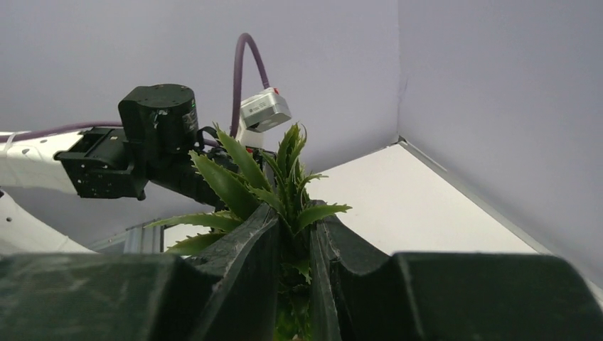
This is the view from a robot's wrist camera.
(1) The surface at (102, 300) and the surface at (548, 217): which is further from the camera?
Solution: The surface at (548, 217)
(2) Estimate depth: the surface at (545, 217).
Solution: Roughly 0.582 m
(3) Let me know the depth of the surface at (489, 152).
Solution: Roughly 0.656 m
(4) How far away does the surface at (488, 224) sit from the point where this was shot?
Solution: Roughly 0.631 m
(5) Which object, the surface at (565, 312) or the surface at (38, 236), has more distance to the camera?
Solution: The surface at (38, 236)
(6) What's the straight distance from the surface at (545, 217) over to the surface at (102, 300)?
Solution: Roughly 0.744 m
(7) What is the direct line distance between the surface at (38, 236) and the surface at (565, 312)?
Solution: Roughly 0.591 m
